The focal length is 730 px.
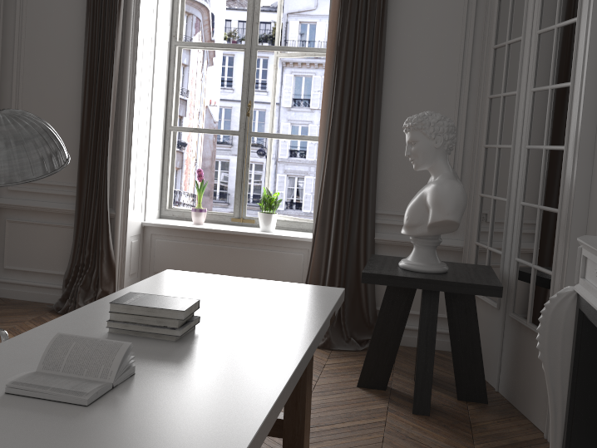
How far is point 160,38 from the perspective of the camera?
6.08 meters

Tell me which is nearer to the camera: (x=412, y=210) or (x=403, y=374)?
(x=412, y=210)

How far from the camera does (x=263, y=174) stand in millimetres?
9172

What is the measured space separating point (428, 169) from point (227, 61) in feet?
17.6

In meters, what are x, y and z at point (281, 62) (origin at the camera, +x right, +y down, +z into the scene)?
(-0.21, -2.00, 9.01)

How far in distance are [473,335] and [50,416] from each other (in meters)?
3.06

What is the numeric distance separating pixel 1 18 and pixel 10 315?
2.32 metres

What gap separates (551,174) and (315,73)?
211 inches

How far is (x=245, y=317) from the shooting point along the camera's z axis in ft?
9.25

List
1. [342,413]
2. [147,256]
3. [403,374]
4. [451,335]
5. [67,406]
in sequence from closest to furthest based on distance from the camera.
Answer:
[67,406] → [342,413] → [451,335] → [403,374] → [147,256]

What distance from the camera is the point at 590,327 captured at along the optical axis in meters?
2.78

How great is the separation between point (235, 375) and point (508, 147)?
3.02 metres

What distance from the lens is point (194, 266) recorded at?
20.0ft

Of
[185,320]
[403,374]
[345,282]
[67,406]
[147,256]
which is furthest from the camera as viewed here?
[147,256]

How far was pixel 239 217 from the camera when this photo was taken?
632cm

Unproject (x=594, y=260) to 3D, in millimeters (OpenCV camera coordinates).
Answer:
(1040, 127, 2606)

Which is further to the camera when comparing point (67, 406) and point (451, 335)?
point (451, 335)

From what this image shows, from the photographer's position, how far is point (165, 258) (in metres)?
6.14

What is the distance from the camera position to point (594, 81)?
363 cm

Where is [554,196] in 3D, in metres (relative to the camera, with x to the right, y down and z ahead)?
(1.37, -0.15, 3.96)

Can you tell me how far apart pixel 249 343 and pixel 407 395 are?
7.15 feet

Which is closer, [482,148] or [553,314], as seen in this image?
[553,314]

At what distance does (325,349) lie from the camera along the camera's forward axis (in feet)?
17.1
